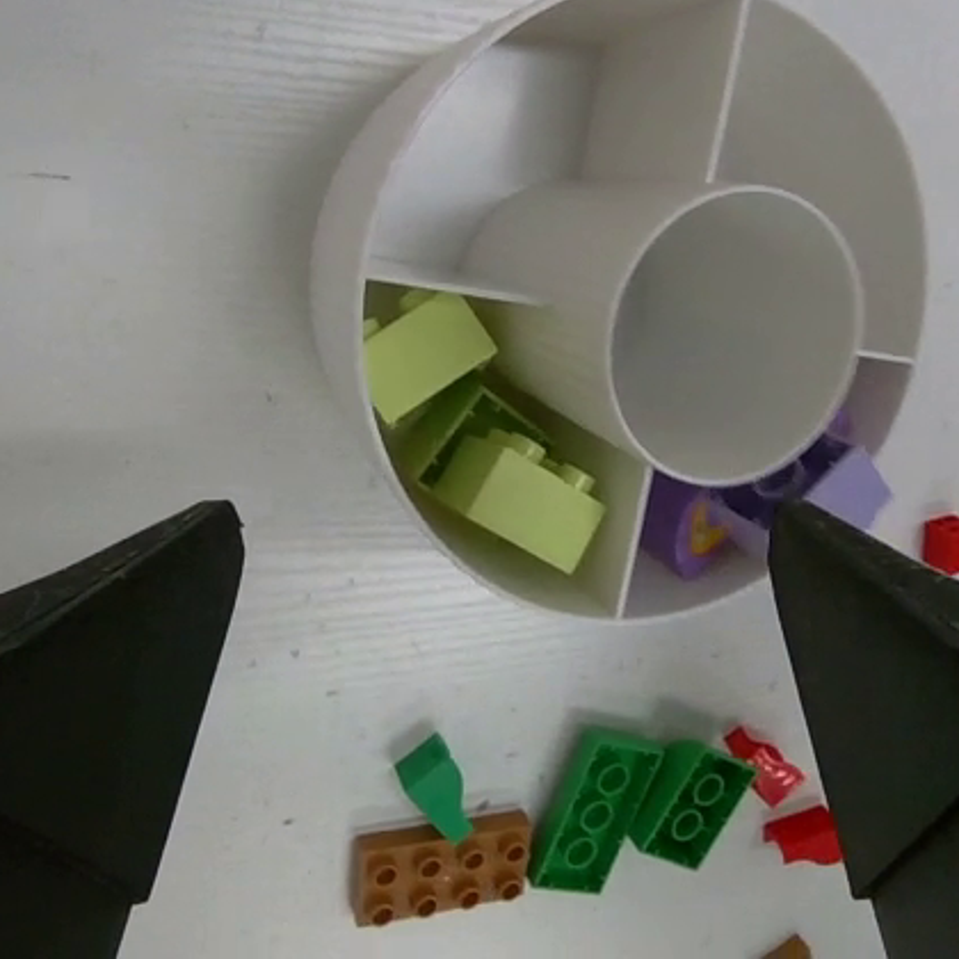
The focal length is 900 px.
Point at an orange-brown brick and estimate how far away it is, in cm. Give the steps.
Location: (414, 873)
Edges: (354, 884), (528, 853)
Span in the image = sqrt((528 - 354)^2 + (884 - 853)^2) = 177 px
Real span ≈ 6.3 cm
Distance = focal length * real span / span in the image = 900 * 6.3 / 177 = 32.0 cm
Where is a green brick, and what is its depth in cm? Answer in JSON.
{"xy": [606, 782], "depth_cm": 34.0}
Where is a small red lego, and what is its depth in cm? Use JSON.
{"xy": [951, 537], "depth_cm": 37.4}
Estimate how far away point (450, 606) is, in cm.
30.5
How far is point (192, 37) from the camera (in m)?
0.235
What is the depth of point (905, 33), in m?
0.318
